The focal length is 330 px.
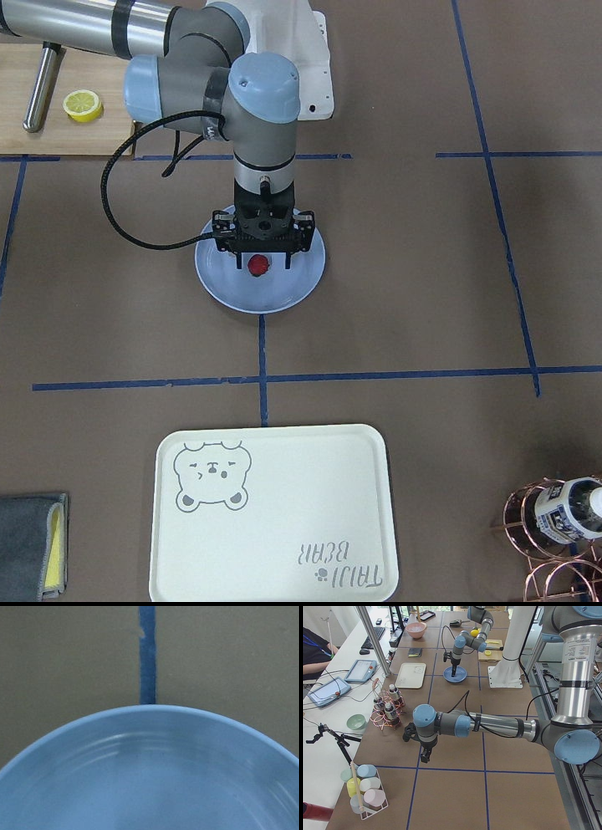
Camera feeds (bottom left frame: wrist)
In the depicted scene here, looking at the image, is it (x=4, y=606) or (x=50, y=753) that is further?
(x=4, y=606)

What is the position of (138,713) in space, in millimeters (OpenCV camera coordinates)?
(-5, -2, 162)

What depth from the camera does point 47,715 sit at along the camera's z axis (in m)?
0.180

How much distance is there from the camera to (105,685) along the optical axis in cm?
18.6

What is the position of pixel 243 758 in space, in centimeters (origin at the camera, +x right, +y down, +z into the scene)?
(4.7, 2.0, 17.4)

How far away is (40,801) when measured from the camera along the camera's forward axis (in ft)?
0.550

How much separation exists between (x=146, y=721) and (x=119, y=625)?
62mm

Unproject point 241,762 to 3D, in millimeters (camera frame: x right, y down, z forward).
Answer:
(47, 23, 175)

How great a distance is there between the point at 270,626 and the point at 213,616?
1.32 inches

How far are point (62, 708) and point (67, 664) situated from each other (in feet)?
0.083

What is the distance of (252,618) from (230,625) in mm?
14

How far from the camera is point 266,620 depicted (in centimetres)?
19.9

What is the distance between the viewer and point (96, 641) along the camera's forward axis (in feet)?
0.616

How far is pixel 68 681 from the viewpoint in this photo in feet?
0.603

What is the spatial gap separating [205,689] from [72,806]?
97mm

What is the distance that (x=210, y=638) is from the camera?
0.195 meters

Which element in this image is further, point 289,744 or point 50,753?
point 289,744

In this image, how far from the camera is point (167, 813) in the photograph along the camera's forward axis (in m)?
0.179

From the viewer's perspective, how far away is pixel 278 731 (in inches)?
7.57

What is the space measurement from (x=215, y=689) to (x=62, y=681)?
0.087m
